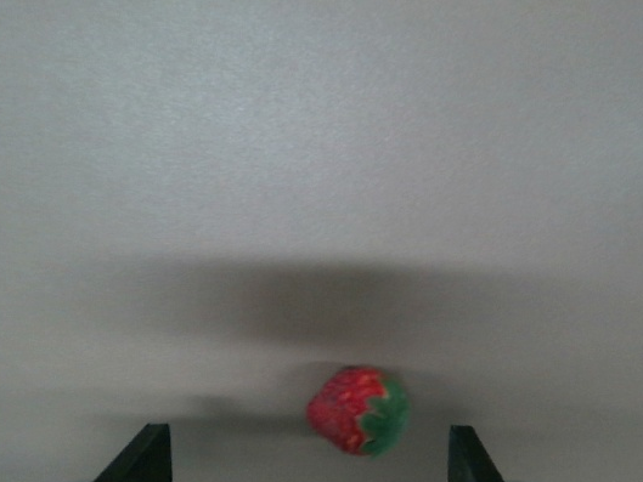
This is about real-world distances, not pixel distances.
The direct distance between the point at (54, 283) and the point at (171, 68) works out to 3.6 in.
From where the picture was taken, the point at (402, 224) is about 7.2 in away.
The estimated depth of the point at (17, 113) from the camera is 6.8 in.
